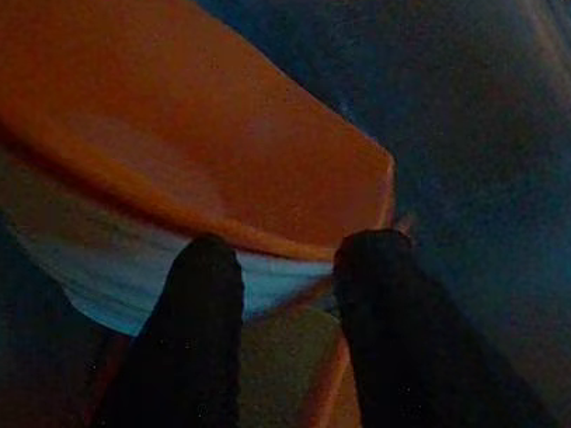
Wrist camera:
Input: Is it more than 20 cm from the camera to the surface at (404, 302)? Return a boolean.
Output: false
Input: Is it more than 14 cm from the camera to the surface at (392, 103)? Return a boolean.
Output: true
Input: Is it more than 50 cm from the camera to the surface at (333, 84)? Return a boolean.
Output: false
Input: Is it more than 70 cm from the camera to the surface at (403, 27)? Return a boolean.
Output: false
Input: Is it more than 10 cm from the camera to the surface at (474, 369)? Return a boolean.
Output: false
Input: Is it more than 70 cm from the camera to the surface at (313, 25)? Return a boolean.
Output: false
